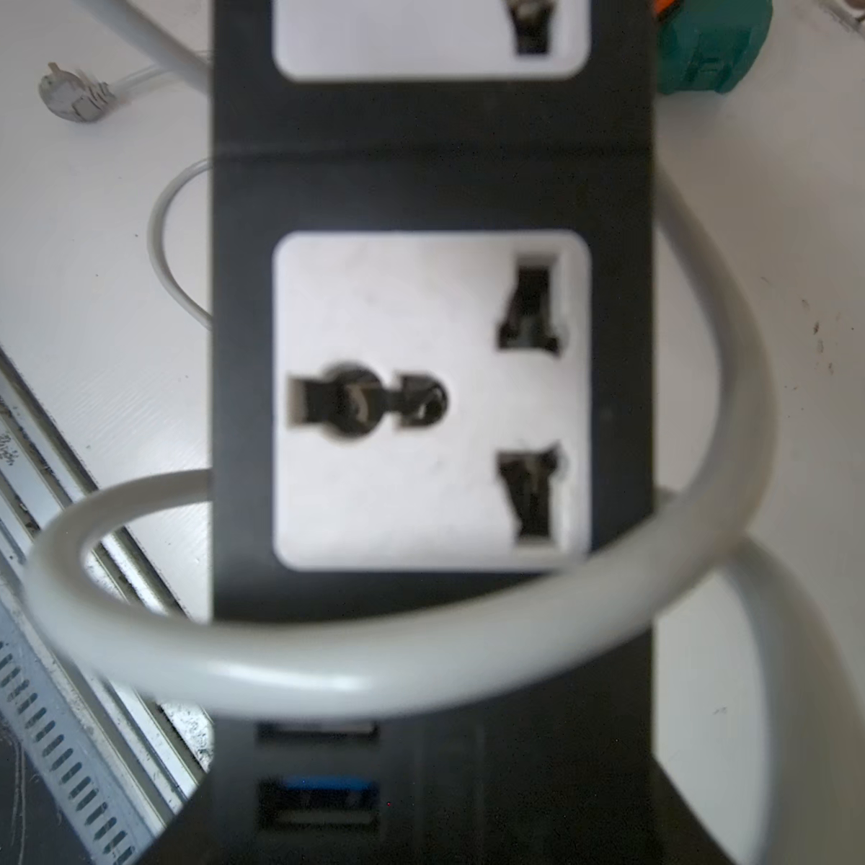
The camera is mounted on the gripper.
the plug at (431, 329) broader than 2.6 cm Yes
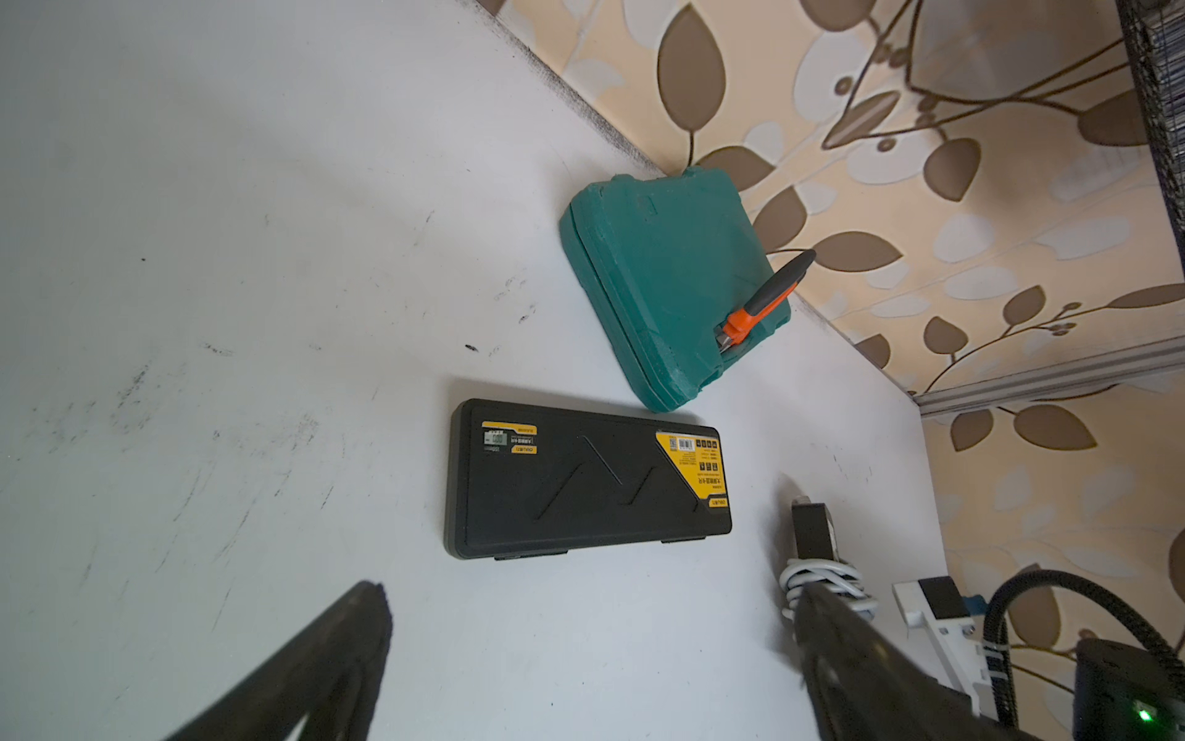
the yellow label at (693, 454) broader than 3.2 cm Yes
